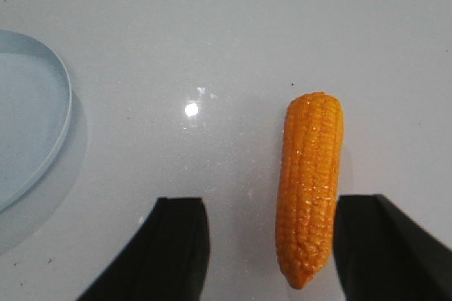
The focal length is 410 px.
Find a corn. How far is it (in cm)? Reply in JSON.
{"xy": [315, 116], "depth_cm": 28.9}
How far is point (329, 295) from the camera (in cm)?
27.2
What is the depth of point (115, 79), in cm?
36.1
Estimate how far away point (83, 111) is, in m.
0.345
